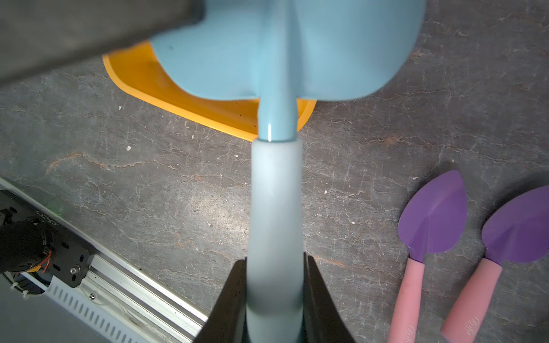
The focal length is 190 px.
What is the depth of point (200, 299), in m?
0.295
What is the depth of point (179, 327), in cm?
30.2
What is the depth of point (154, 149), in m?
0.293
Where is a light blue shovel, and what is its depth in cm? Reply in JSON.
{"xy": [279, 51], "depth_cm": 5.8}
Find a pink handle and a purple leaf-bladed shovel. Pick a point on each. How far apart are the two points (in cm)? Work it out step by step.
Pink handle: pixel (467, 312), depth: about 22.2 cm
Purple leaf-bladed shovel: pixel (431, 223), depth: about 23.9 cm
Gap in the image plane: about 9.5 cm
Depth gap = 23.9 - 22.2 = 1.7 cm
Total distance = sqrt(gap in the image plane^2 + depth gap^2) = sqrt(9.5^2 + 1.7^2) = 9.7 cm
